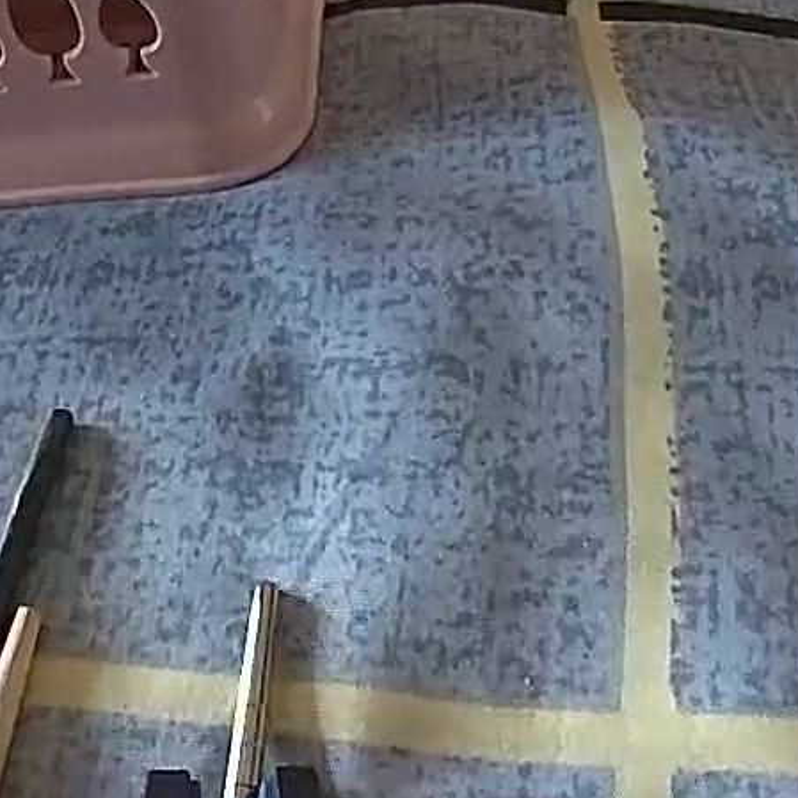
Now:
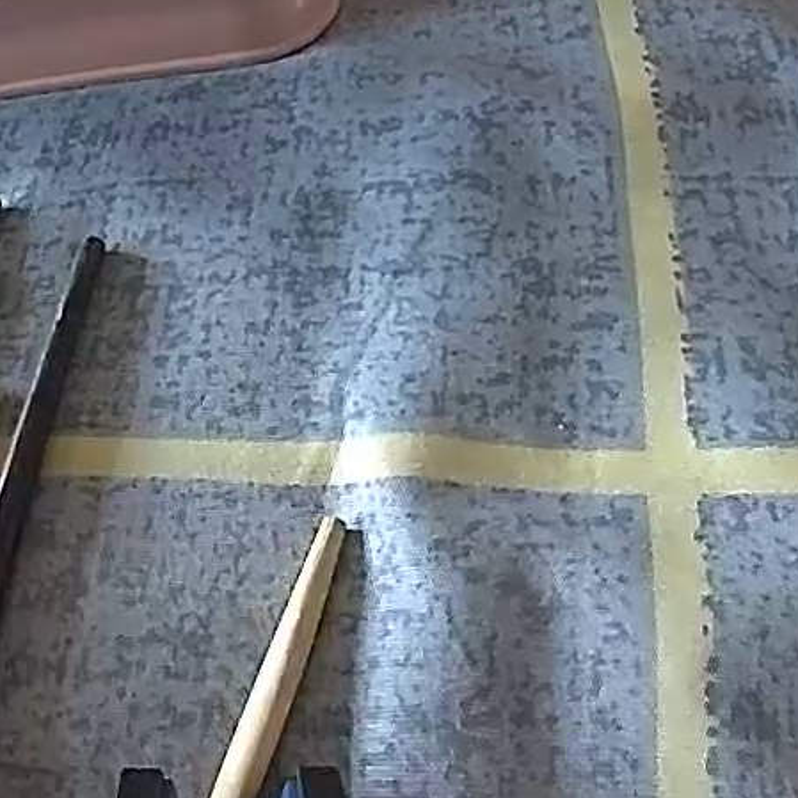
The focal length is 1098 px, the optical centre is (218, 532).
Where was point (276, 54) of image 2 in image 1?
[238, 179]
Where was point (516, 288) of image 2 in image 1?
[488, 505]
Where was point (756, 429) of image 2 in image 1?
[746, 691]
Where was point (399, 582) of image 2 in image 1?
out of view
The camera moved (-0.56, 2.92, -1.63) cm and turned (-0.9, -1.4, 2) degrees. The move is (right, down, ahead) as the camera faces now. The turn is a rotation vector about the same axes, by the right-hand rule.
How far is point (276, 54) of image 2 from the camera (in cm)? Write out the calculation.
Same point in image 1: (238, 179)
Lens distortion: too large to triangulate
Depth by eye ≈ 19.9 cm
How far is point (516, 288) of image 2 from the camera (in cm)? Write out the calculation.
Same point in image 1: (488, 505)
Lens distortion: too large to triangulate
Depth by eye ≈ 15.7 cm
